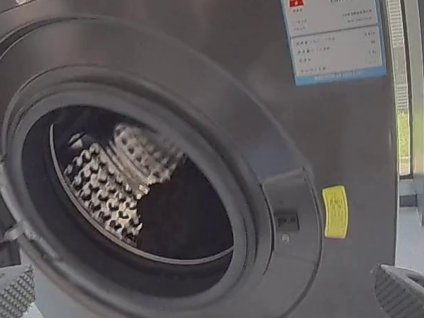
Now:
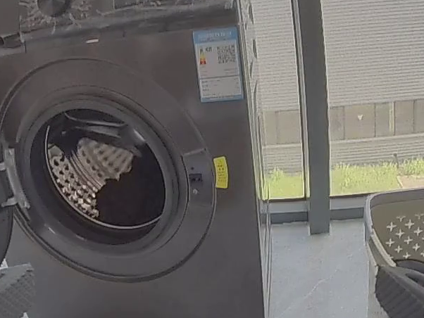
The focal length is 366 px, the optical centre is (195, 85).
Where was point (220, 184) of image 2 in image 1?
[333, 231]
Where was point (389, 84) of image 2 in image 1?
out of view
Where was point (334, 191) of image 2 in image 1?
out of view
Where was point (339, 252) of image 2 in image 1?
out of view
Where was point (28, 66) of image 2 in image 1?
out of view
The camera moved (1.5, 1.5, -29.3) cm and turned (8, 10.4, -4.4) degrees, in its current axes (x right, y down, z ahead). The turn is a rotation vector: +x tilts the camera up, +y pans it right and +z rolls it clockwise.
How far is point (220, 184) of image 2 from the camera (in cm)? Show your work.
Match in image 1: (333, 231)
Lens distortion: too large to triangulate
Depth by eye ≈ 59.1 cm
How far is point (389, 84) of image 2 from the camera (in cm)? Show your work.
Match in image 1: out of view, so can't triangulate
Depth by eye ≈ 107.9 cm
